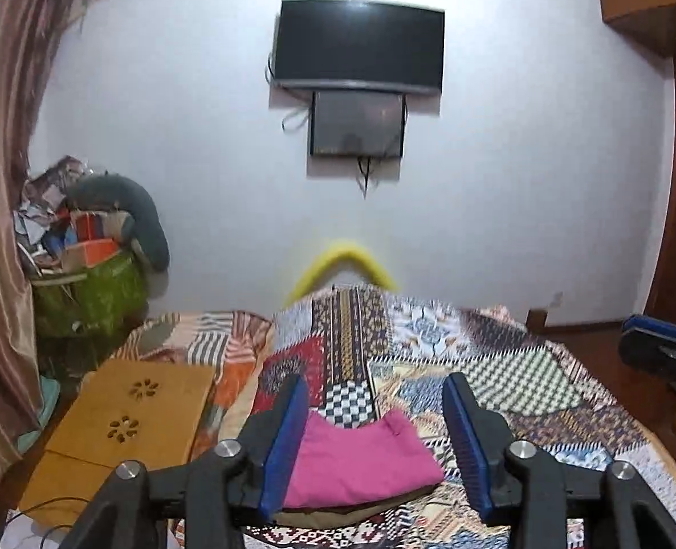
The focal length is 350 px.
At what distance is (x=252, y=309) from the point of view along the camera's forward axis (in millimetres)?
1719

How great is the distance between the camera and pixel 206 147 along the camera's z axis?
1464 millimetres

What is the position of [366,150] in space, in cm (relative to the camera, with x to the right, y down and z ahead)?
(11.5, -53.2, 143.5)

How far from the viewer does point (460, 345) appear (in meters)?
0.782

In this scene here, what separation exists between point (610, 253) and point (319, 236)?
1.800 meters

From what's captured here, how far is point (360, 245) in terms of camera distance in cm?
164.9

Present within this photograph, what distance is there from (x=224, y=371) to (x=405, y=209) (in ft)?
3.608

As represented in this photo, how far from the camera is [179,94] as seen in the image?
4.497 feet

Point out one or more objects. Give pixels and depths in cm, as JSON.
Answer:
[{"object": "TV", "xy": [358, 47], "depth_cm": 128.1}, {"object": "pink pants", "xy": [361, 466], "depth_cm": 41.8}, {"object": "wooden lap table", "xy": [130, 423], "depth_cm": 58.6}, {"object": "patchwork bedspread", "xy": [517, 383], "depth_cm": 64.4}]

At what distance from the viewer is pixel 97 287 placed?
118.0cm

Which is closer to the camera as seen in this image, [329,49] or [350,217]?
[329,49]

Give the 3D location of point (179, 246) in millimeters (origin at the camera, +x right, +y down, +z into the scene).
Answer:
(-783, -142, 1597)

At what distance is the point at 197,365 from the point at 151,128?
1230 mm

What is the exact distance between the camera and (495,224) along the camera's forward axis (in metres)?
1.637

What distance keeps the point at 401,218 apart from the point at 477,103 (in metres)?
0.686

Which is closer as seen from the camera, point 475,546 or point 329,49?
point 475,546

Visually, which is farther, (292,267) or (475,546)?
(292,267)

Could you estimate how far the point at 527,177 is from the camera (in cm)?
155.9
